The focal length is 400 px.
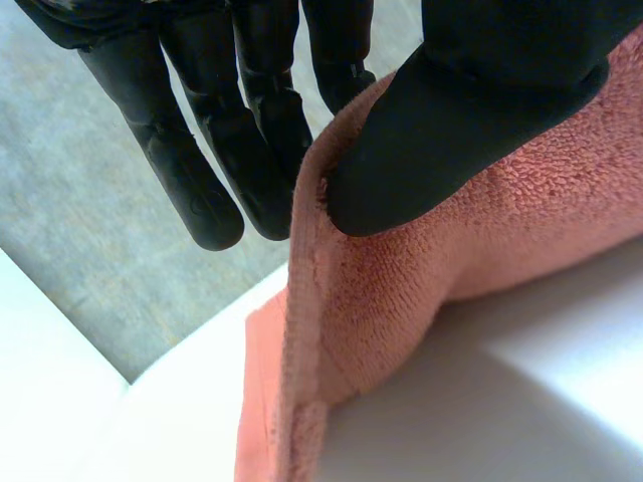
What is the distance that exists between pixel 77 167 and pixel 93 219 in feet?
0.250

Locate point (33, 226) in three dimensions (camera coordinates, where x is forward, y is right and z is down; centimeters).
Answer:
(55.4, -40.9, -2.5)

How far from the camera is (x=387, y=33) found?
0.634m

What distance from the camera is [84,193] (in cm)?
56.3

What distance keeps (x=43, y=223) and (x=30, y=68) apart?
0.208 metres

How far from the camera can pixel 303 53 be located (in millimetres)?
611

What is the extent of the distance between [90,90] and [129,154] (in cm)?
9.6

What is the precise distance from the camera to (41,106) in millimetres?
531

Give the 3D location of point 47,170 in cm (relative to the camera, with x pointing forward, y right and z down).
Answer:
(54.6, -38.4, -10.4)

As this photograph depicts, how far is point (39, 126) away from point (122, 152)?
0.107 metres

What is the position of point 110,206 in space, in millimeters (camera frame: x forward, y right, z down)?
(574, -311, -56)

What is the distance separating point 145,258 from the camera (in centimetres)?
59.9

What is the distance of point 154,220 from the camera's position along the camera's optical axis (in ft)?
1.946

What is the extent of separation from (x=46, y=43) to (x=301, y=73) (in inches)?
13.68

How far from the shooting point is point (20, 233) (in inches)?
21.71

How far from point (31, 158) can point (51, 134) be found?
0.043m

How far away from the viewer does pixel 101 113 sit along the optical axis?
55.1cm

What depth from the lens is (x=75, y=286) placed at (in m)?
0.582
